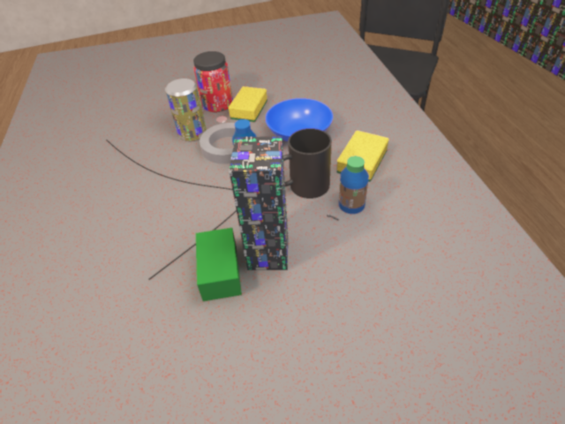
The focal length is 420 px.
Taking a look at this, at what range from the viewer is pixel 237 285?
2.095 feet

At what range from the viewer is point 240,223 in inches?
23.97

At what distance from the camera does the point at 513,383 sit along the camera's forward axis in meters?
0.545

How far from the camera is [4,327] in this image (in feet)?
2.104

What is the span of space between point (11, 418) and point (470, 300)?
0.654m

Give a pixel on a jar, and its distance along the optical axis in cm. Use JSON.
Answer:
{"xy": [213, 81], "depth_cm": 95.9}

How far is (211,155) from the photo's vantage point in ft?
2.878

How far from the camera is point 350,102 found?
1.023 metres

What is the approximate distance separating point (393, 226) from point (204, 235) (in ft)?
1.073

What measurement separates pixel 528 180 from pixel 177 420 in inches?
84.91

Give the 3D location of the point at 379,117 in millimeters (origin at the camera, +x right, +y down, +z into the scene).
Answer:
(224, -220, 975)

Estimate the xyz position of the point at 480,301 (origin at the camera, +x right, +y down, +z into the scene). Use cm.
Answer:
(29.6, 13.4, 63.0)

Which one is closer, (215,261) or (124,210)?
(215,261)

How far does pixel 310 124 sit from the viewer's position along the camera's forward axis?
0.959 m

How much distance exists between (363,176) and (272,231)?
0.200 meters

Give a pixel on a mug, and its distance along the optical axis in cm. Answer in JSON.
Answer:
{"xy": [309, 166], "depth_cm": 74.3}

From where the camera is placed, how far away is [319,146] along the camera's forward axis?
797 millimetres

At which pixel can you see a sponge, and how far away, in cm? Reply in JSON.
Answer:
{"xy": [365, 149], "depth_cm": 84.2}

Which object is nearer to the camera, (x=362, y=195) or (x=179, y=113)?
(x=362, y=195)

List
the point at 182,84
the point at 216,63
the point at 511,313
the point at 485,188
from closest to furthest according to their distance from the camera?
the point at 511,313 < the point at 485,188 < the point at 182,84 < the point at 216,63
